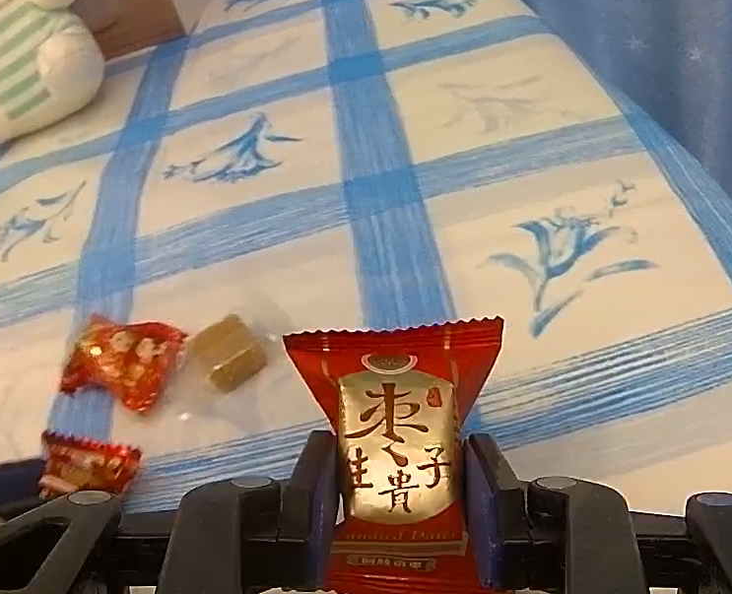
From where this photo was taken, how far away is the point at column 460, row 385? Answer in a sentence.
It's about 15.0 cm away.
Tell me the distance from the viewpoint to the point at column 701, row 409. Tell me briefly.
Somewhere near 18.7 cm.
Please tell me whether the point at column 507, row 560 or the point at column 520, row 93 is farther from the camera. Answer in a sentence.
The point at column 520, row 93 is the more distant one.
